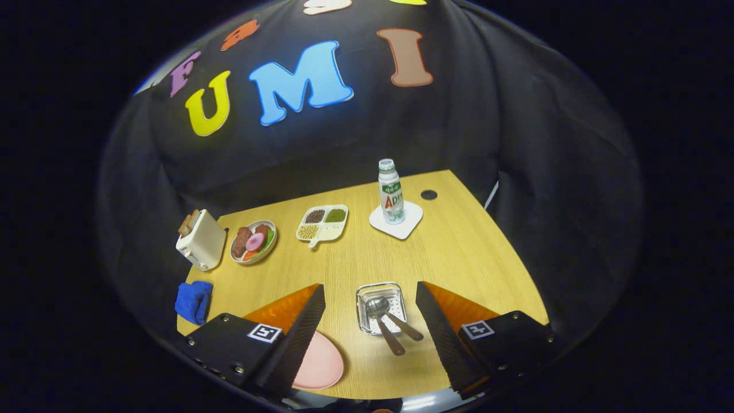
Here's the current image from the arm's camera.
Compare point column 234, row 164 with point column 314, row 106: which one is closer to the camera?
A) point column 234, row 164
B) point column 314, row 106
B) point column 314, row 106
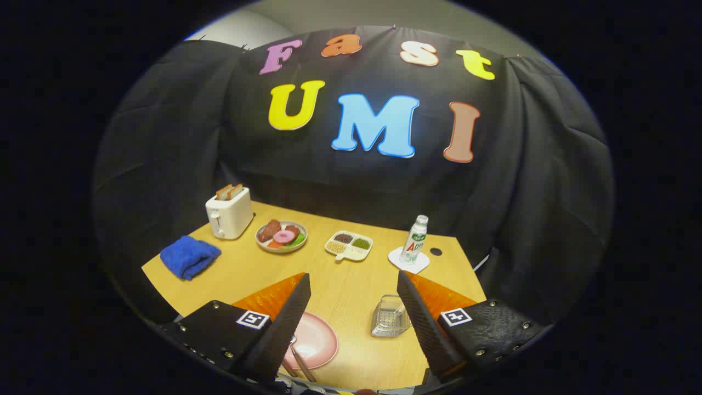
Compare point column 264, row 206 with point column 338, row 96: which one is closer to the camera?
A) point column 338, row 96
B) point column 264, row 206
A) point column 338, row 96
